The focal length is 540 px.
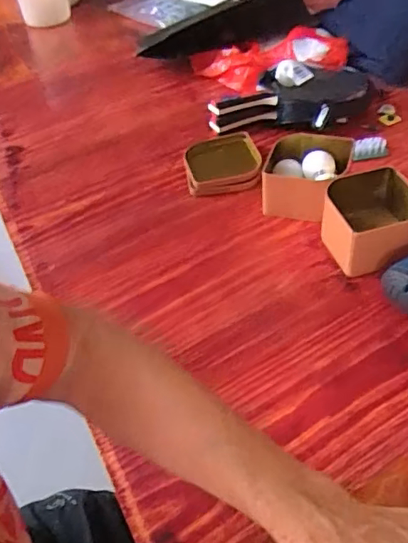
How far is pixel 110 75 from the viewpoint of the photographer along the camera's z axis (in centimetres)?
100.0

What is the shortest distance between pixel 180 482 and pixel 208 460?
5.96 inches

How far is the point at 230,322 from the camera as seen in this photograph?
1.848 feet

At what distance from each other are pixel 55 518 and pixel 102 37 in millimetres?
989

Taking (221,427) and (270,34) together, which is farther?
(270,34)

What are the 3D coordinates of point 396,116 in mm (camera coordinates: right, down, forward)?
(291, -235, 806)

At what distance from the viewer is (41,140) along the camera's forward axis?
0.857 m

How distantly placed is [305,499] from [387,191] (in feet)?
1.427

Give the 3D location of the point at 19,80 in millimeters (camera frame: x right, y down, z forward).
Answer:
(-351, -364, 1010)

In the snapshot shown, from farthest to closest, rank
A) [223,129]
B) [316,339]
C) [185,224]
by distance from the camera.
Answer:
[223,129] → [185,224] → [316,339]

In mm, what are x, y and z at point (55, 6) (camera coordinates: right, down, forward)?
(-347, -619, 1227)

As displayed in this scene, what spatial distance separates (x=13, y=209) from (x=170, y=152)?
23.8 cm

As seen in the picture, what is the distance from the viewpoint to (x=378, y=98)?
0.836 meters

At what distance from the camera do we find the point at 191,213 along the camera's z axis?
698 mm

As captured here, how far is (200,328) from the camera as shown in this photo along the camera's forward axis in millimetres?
567

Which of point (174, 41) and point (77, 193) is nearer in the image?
point (77, 193)

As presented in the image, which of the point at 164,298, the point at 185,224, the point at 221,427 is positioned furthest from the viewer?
the point at 185,224

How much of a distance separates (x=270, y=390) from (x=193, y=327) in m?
0.109

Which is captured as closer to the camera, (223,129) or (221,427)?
(221,427)

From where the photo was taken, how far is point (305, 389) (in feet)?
1.635

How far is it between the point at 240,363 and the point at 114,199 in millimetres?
319

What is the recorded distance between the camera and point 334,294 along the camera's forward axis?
1.875 feet

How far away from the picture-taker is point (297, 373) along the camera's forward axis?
20.05 inches
